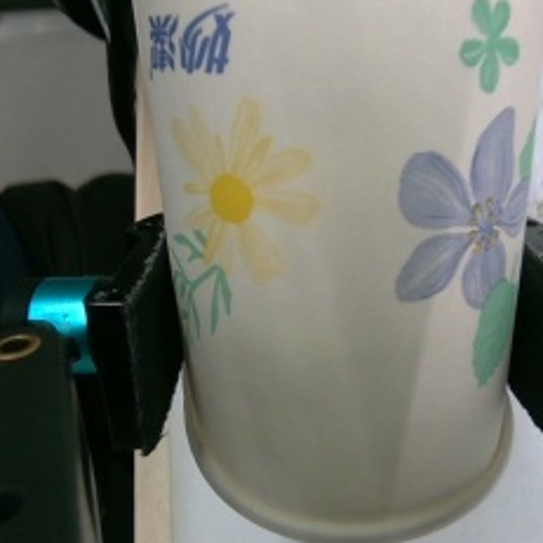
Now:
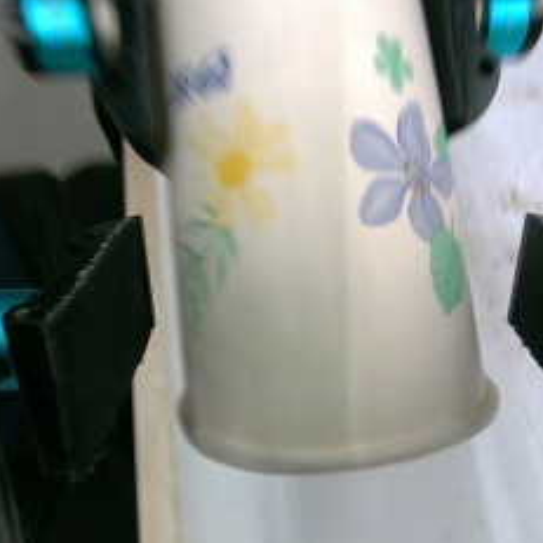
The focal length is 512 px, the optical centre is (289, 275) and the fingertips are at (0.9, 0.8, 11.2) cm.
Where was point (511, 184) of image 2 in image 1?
[537, 197]
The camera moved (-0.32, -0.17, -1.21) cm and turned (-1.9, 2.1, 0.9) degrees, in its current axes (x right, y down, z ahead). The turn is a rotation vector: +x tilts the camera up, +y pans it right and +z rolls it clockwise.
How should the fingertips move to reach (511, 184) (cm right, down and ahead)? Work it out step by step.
Same point in image 1: (537, 197)
Lens distortion: small
Without the rotation = (537, 197) rotated by (1.9, -2.1, -0.9) degrees = (514, 177)
Shift in y = 177 - 184 = -7 px, too small to triangulate
Depth by eye ≈ 25.3 cm
Right of the camera = (x - centre x) × depth / focal length = (511 - 289) × 25.3 / 512 = 11.0 cm
Down from the camera = (y - centre y) × depth / focal length = (184 - 275) × 25.3 / 512 = -4.5 cm
Offset = (right, down, depth) - fingertips = (11.0, -4.5, 25.3) - (0.9, 0.8, 11.2) = (10.1, -5.3, 14.1) cm
Between the fingers? no
